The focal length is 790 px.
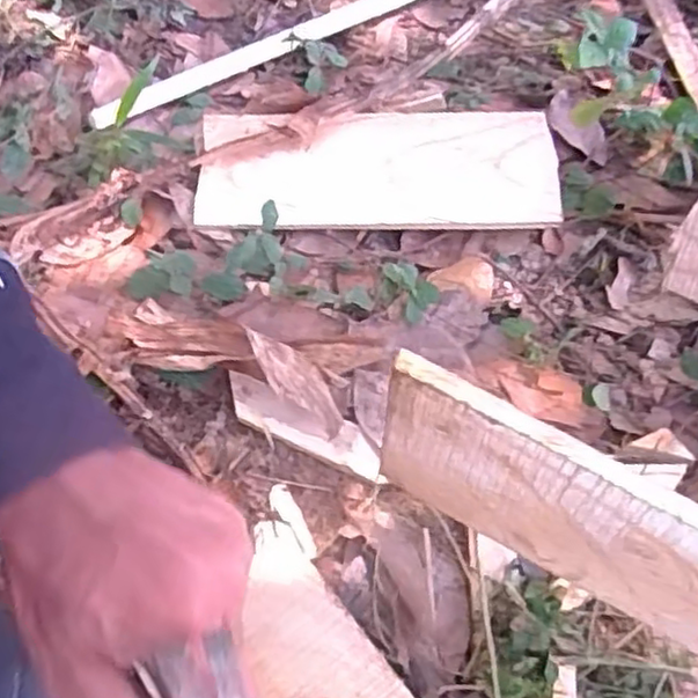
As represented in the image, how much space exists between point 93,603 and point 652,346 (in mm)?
479

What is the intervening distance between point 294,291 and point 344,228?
0.077m

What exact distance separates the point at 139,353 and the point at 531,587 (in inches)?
12.16

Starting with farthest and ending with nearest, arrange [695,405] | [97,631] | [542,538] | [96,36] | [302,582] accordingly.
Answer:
1. [96,36]
2. [695,405]
3. [302,582]
4. [542,538]
5. [97,631]

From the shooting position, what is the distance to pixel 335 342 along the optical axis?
1.941ft

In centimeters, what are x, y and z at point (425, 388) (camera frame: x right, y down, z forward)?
(3.7, 1.9, 38.4)

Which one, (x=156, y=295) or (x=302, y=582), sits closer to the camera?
(x=302, y=582)

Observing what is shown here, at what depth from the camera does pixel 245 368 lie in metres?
0.575

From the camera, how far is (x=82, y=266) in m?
0.628

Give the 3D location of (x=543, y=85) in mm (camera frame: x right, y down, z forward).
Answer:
(187, -254, 754)

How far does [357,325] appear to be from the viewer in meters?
0.603

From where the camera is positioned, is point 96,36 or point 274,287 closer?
point 274,287

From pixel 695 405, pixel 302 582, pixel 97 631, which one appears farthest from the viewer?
pixel 695 405

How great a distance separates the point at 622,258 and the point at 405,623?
367 millimetres

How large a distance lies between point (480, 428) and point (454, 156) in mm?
368

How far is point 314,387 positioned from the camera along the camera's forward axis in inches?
21.56

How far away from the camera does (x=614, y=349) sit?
610 millimetres

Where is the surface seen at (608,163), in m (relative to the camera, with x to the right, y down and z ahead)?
(0.233, -0.166, 0.704)

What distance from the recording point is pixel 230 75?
2.462ft

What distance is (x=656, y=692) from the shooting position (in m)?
0.459

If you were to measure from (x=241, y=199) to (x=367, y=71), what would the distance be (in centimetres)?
20.4

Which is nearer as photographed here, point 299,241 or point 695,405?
point 695,405

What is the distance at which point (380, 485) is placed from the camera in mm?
549
